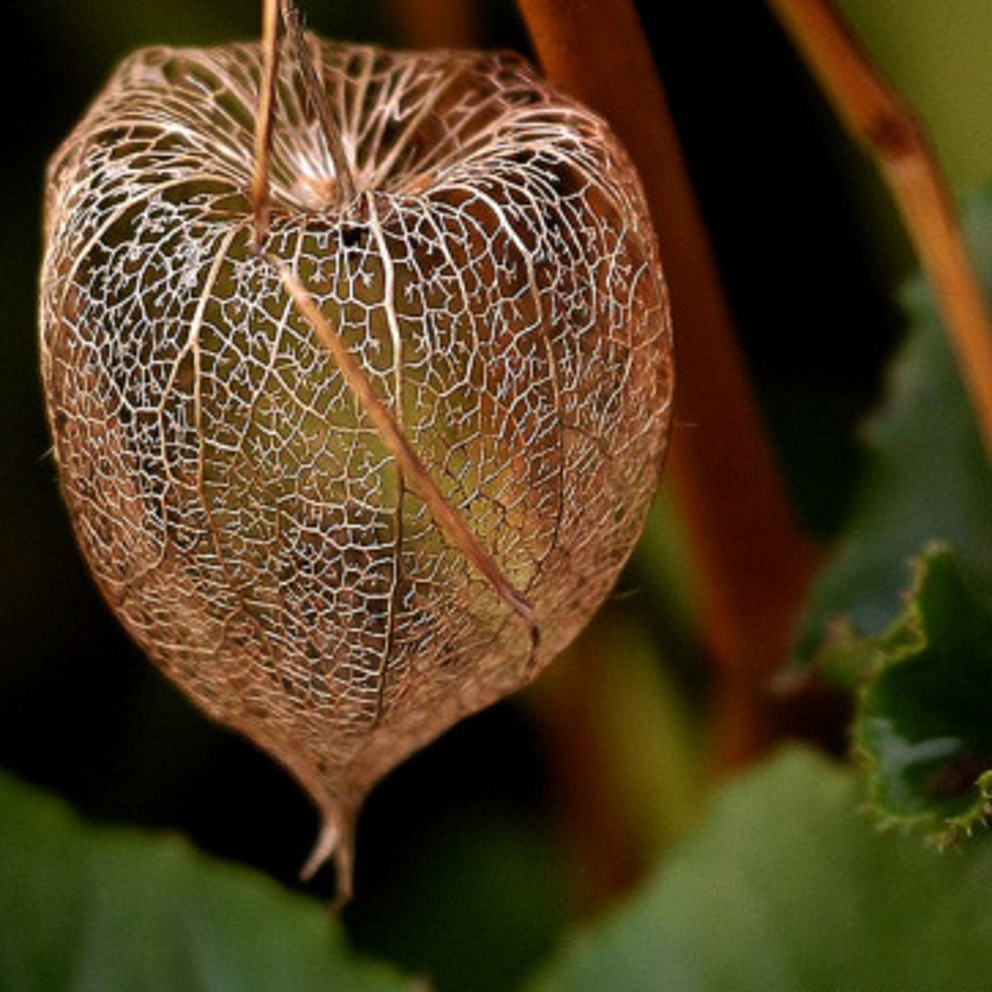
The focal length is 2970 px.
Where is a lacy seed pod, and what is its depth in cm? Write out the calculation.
Pixel: (353, 389)
Edge pixels: (312, 36), (345, 889)
Apparent span = sqrt((345 - 312)^2 + (889 - 36)^2) = 854 px
True span ≈ 5.1 cm
Depth = focal length * true span / apparent span = 2970 * 5.1 / 854 = 17.7 cm
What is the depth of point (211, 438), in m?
0.176
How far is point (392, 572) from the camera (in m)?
0.176
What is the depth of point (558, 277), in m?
0.173
